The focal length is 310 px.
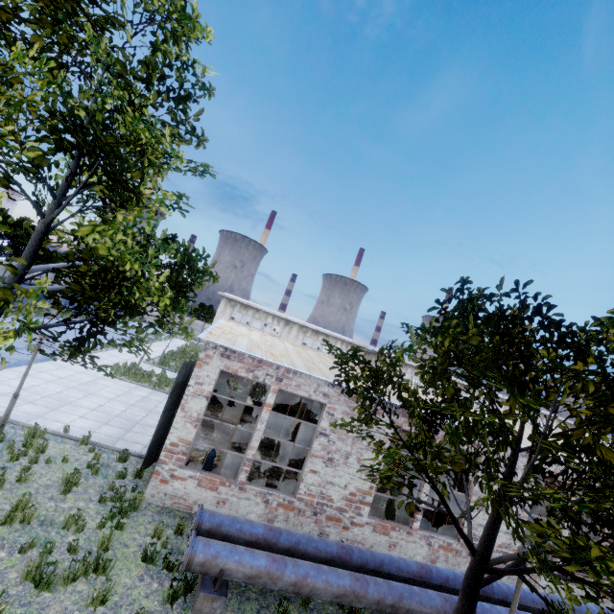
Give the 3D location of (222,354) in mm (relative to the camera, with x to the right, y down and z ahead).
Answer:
(-2690, 1505, 9727)

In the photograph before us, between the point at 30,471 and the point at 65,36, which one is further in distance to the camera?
the point at 30,471

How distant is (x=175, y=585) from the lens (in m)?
6.70

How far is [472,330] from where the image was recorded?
5.28 m

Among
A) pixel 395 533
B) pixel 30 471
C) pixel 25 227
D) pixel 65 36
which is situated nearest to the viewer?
pixel 65 36

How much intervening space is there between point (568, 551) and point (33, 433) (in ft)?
44.6

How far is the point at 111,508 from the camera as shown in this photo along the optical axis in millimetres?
7926

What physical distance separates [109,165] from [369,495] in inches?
451

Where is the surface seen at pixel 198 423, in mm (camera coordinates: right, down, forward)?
(-3356, 3592, 9461)

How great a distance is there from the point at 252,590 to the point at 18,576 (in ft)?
15.4

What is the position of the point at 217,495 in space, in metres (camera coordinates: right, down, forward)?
(-2.76, 5.80, 9.44)

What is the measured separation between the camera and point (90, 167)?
473 centimetres

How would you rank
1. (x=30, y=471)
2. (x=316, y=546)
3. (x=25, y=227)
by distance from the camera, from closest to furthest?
(x=316, y=546) < (x=30, y=471) < (x=25, y=227)

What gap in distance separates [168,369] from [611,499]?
2781 cm

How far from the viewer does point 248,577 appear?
20.8 feet

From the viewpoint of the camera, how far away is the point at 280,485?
12.7 metres

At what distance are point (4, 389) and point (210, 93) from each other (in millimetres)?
14699

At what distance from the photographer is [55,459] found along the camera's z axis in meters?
9.52

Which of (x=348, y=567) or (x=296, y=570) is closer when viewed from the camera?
(x=296, y=570)

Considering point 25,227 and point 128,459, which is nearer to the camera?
point 128,459

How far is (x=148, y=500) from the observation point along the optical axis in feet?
29.7

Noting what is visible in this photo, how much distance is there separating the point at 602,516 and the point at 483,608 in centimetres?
543

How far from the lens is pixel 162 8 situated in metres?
5.30
